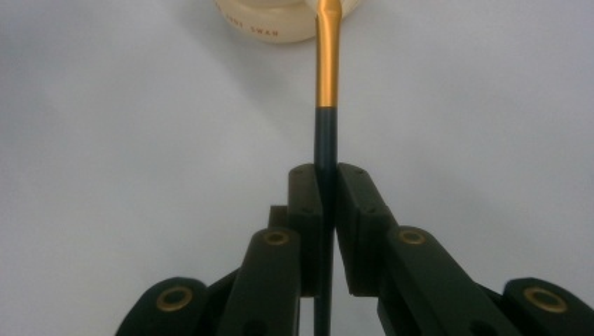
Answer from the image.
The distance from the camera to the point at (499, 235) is 16.6 centimeters.
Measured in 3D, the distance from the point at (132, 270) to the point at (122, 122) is 10.0 centimeters.
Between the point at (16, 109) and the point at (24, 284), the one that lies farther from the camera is the point at (16, 109).
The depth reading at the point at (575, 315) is 4.9 centimeters.
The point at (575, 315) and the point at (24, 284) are 26.5 centimeters apart.
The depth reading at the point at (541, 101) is 18.0 centimeters.
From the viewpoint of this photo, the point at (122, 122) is 21.1 centimeters away.
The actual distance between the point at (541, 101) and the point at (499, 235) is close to 8.6 centimeters.
